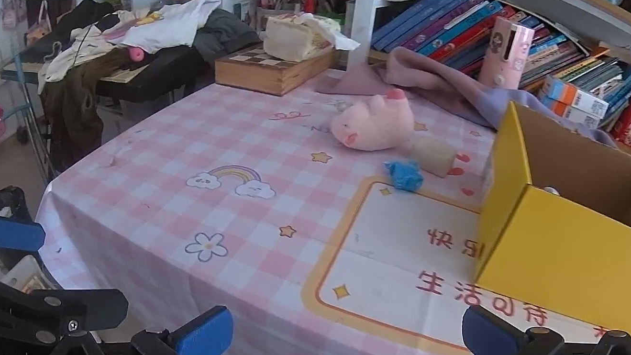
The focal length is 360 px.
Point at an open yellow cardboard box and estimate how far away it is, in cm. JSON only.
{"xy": [587, 240], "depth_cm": 24.6}
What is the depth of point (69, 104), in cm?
59.3
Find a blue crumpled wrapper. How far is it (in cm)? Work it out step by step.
Position in the image: (404, 175)
Opposite edges: (388, 176), (423, 177)
Size in the image = √((423 − 388)² + (177 − 176)²) = 35 px
Actual size ≈ 4.3 cm
Distance = focal length × actual size / size in the image = 360 × 4.3 / 35 = 44.2 cm
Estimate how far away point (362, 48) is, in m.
0.697
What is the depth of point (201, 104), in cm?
53.6
